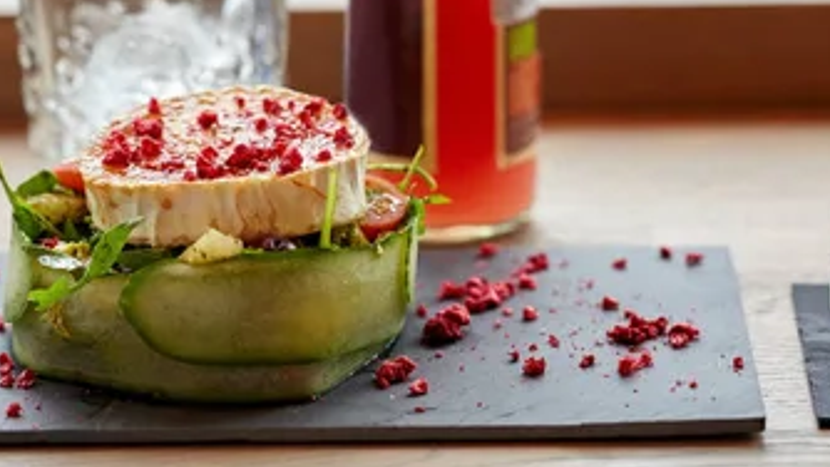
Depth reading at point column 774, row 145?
115.1 cm
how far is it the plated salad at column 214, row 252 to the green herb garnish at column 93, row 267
3.3 cm
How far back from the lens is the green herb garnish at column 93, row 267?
90.7 cm
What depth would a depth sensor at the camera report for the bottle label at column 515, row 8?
103.9 cm
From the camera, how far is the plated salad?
90.9 cm
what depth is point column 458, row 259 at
102.9 cm
